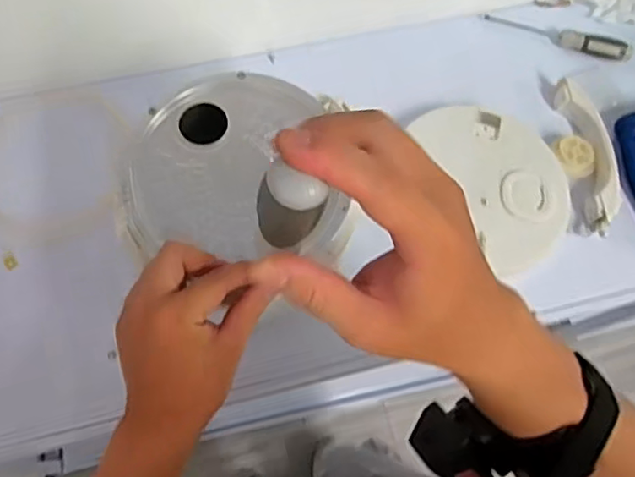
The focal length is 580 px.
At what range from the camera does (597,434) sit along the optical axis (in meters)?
0.345

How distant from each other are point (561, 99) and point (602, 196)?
13.7 cm

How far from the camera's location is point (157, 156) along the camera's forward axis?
46.1cm

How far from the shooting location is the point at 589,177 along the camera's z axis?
2.336 ft

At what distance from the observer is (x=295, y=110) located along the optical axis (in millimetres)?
489

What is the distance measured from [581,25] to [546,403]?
2.204 ft

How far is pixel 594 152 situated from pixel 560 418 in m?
0.477

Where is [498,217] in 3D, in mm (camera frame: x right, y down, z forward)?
(197, -29, 667)

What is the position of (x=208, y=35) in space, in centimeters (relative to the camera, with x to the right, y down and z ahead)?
(-14.8, -27.6, 74.1)

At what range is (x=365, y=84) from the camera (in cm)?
78.7

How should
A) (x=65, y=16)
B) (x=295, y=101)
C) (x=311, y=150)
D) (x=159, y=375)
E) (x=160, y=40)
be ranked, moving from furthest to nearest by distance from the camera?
(x=160, y=40) → (x=65, y=16) → (x=295, y=101) → (x=159, y=375) → (x=311, y=150)

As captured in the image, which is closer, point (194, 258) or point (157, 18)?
point (194, 258)

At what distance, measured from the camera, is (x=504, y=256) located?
64.7cm

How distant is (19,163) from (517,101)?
62.8cm

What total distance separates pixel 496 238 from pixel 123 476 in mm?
442

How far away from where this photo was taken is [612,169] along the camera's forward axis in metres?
0.702

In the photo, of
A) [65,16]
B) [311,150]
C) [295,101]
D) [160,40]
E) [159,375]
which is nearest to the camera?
[311,150]

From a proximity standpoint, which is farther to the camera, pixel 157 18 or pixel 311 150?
pixel 157 18

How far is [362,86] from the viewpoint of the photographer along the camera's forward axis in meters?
0.788

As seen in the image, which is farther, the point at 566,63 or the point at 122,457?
the point at 566,63

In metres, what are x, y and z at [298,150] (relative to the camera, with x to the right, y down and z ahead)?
(-0.008, -0.036, 0.226)

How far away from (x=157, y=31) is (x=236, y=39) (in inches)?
4.26

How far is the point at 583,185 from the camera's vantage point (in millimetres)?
707
